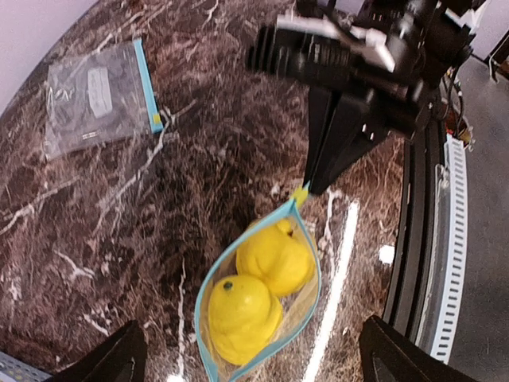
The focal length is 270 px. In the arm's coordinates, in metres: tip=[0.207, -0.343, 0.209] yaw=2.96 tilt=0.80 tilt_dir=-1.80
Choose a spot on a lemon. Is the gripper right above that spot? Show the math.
Lemon: pixel (244, 310)
Spot straight below the gripper: (246, 317)
Gap right in the image ≈ -0.002 m
Gap up in the image ≈ 0.005 m
Image right, in the arm's axes = (cos(yaw), sin(yaw)) = (cos(2.96), sin(2.96)) = (-0.984, 0.181)
Image up, in the arm's axes = (-sin(yaw), cos(yaw)) = (-0.181, -0.984)
Move = gap right · image right + gap up · image up = -0.002 · (-0.984, 0.181) + 0.005 · (-0.181, -0.984) = (0.001, -0.005) m
Goal = tip + move = (0.207, -0.343) + (0.001, -0.005) = (0.208, -0.348) m
Length of the move = √(0.001² + (-0.005)²) = 0.005 m
Lined up (within 0.02 m)? 0.005 < 0.02, so yes
